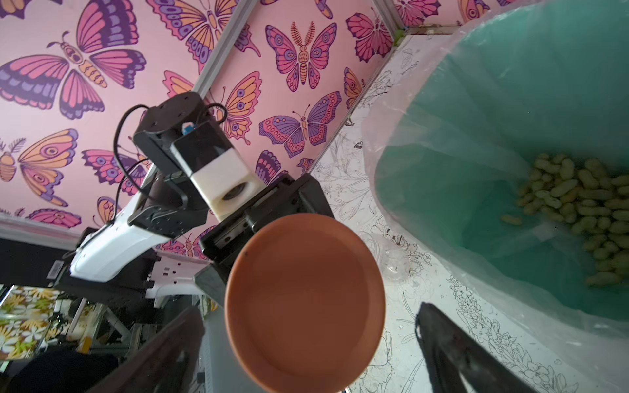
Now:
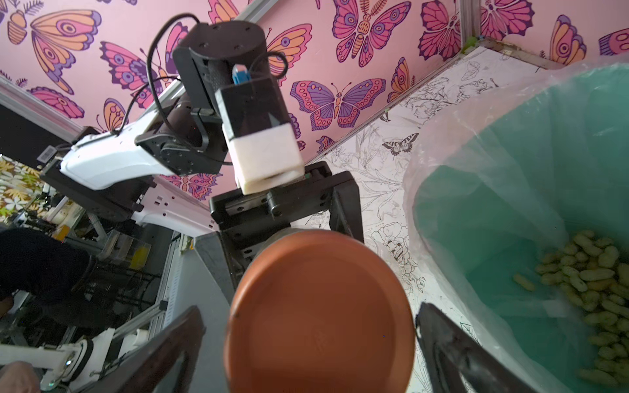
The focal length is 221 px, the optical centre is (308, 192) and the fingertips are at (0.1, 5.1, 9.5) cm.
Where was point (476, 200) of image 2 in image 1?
[428, 164]
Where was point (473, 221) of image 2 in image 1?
[438, 183]
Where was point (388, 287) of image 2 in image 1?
[347, 239]
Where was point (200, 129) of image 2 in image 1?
[176, 190]
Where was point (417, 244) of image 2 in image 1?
[387, 218]
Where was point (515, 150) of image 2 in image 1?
[441, 112]
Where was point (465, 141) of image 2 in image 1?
[398, 121]
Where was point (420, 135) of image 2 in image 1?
[363, 129]
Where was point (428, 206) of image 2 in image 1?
[388, 183]
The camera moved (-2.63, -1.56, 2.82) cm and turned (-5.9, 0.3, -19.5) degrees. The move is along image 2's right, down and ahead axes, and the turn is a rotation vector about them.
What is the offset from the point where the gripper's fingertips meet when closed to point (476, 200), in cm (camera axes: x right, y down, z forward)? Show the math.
Same point in image 1: (428, 164)
Lens distortion: small
Corrected for the turn = (428, 164) rotated by (5.9, -0.3, 19.5) degrees = (434, 183)
Shift in x = 434 − 476 = -42 px
Pixels from centre = 434 − 308 = 126 px
Depth = (focal length × move right − pixels from centre × move ahead) / shift = (221 × (-2.63) − 126 × 2.82) / (-42) = (-581.23 − 355.32) / (-42) = -936.55 / (-42) = 22.3 cm
Right of the camera = (x − centre x) × depth / focal length = (476 − 308) × 22.3 / 221 = 17.0 cm
Down from the camera = (y − centre y) × depth / focal length = (200 − 192) × 22.3 / 221 = 0.8 cm
From the fingertips = (right, down, depth) − fingertips = (17.0, 0.8, 22.3) − (0.1, 5.1, 9.5) = (16.9, -4.3, 12.8) cm
Between the fingers? no
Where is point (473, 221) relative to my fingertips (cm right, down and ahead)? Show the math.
Same point in image 1: (438, 183)
Lens distortion: small
Corrected for the turn = (438, 183) rotated by (5.9, -0.3, 19.5) degrees = (436, 204)
Shift in x = 436 − 473 = -37 px
Pixels from centre = 436 − 308 = 128 px
Depth = (focal length × move right − pixels from centre × move ahead) / shift = (221 × (-2.63) − 128 × 2.82) / (-37) = (-581.23 − 360.96) / (-37) = -942.19 / (-37) = 25.5 cm
Right of the camera ≈ 19.0 cm
Down from the camera ≈ 3.1 cm
From the fingertips = (right, down, depth) − fingertips = (19.0, 3.1, 25.5) − (0.1, 5.1, 9.5) = (18.9, -2.0, 16.0) cm
Between the fingers? no
